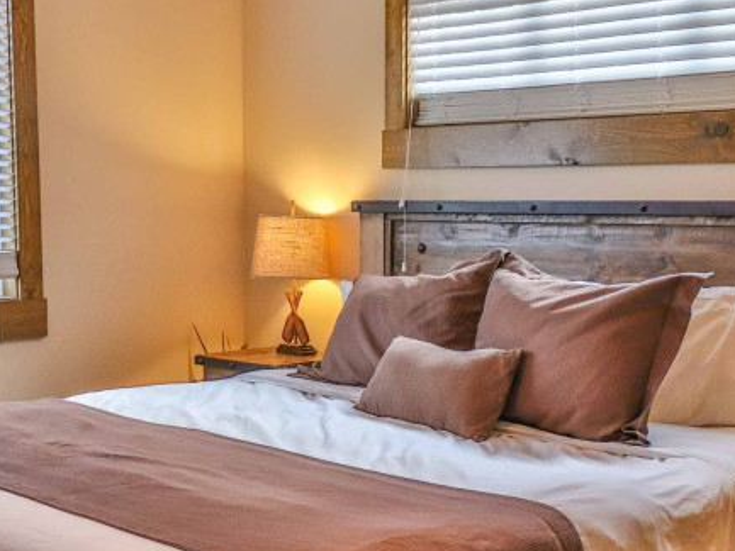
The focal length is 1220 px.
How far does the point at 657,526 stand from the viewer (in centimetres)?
243

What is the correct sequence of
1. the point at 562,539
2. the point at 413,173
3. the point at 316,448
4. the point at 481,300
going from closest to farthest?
the point at 562,539
the point at 316,448
the point at 481,300
the point at 413,173

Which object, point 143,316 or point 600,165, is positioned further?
point 143,316

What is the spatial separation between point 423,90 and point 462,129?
27cm

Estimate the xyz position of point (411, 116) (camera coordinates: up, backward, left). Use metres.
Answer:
(0.57, -4.41, -0.16)

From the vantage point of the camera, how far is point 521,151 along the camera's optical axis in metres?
4.02

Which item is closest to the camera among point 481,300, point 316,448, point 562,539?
point 562,539

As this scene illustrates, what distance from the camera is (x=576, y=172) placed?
3869 millimetres

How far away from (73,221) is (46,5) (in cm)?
77

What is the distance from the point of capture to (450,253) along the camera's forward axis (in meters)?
4.17

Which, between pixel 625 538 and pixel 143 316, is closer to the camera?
pixel 625 538

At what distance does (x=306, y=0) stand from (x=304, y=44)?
167mm

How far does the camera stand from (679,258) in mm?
3524

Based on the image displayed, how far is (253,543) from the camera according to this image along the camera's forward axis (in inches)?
80.0

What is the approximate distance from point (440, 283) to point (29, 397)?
1.74 m

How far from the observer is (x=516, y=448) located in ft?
9.55

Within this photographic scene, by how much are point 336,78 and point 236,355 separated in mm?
1116

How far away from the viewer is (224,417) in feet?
10.7

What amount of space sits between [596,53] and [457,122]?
1.98 ft

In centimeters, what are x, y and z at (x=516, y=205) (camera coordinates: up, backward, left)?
(22, -394, -48)

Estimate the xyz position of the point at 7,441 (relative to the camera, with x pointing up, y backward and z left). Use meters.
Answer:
(-0.39, -2.92, 0.85)

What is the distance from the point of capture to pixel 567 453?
9.34 ft
